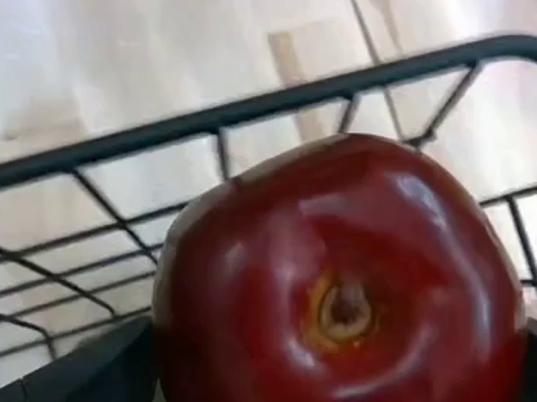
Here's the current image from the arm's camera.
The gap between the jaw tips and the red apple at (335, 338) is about 3 cm.
